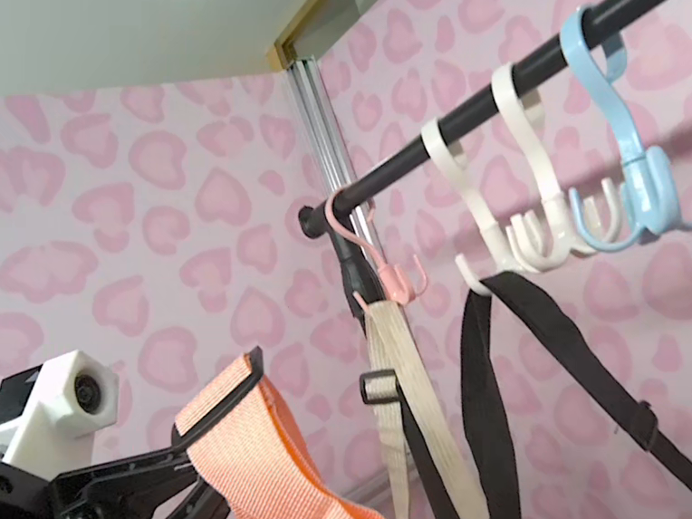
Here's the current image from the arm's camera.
> Find the depth of the spot at pixel (439, 34). In cm, please.
The range from the camera to the spot at pixel (439, 34) is 77.8cm.
> Farther one, the spot at pixel (555, 502) or the spot at pixel (28, 270)?
Of the spot at pixel (555, 502) and the spot at pixel (28, 270), the one sitting further away is the spot at pixel (28, 270).
> When you look at this photo, can you tell me which of the two, the spot at pixel (683, 245) or the spot at pixel (246, 140), is positioned farther away from the camera that took it?
Between the spot at pixel (246, 140) and the spot at pixel (683, 245), the one that lies farther from the camera is the spot at pixel (246, 140).
